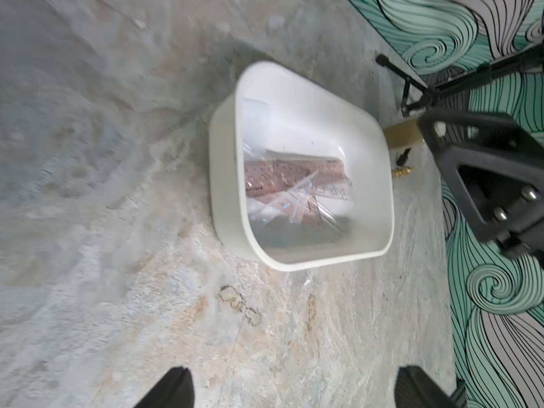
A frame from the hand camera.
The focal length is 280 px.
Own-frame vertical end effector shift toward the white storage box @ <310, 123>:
up
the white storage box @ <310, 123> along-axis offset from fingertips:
28 centimetres
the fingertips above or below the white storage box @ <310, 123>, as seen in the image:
below
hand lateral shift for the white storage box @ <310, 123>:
right by 2 centimetres
